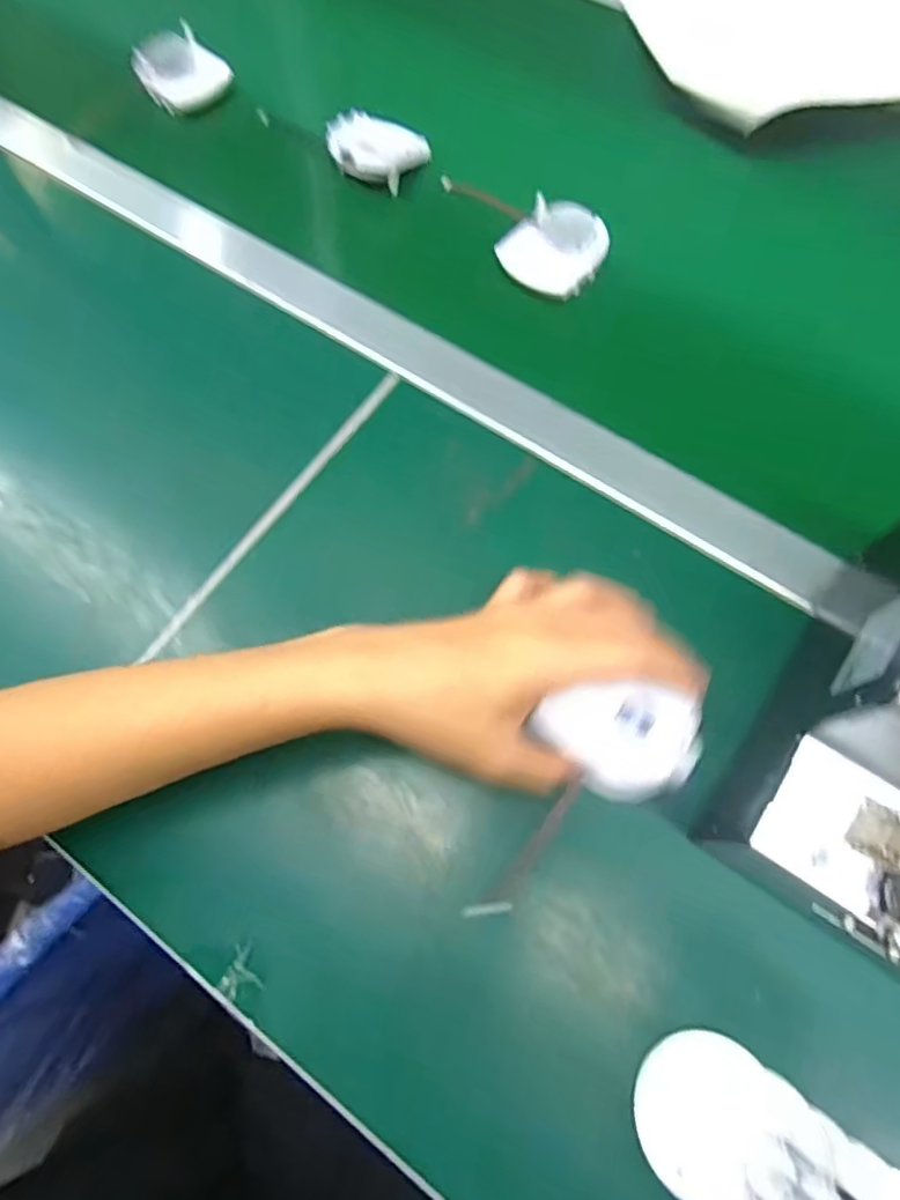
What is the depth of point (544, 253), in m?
0.47
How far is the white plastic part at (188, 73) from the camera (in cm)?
56.3
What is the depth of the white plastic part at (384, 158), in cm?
52.2
